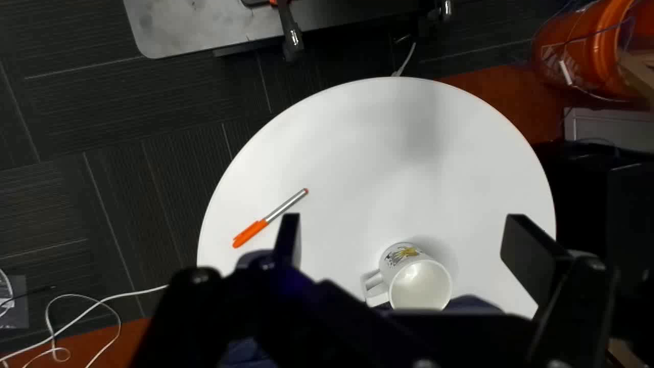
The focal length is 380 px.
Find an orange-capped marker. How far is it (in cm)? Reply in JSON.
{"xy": [255, 228], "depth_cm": 56.1}
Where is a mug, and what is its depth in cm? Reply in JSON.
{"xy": [410, 282], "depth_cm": 58.2}
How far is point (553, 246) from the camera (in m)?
0.129
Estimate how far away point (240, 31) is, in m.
0.600
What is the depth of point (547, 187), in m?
0.615
